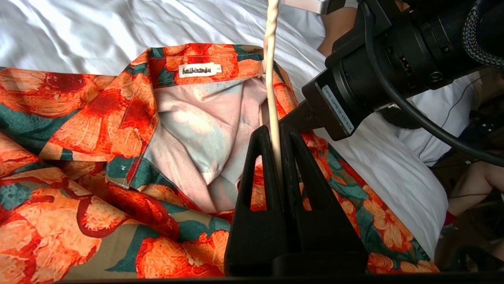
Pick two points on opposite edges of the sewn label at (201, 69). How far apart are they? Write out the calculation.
Real size ≈ 5.1 cm
Edge pixels: (179, 71), (221, 68)
Size in the image = √((221 − 179)² + (71 − 68)²) = 42 px
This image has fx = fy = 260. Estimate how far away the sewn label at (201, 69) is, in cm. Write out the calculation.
Depth = focal length × real size ÷ size in the image = 260 × 5.1 ÷ 42 = 31.6 cm
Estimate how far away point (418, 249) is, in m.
0.378
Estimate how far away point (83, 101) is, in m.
0.265
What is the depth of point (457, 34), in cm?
14.5
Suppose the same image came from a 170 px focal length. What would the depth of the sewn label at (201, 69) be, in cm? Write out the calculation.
Depth = focal length × real size ÷ size in the image = 170 × 5.1 ÷ 42 = 20.6 cm
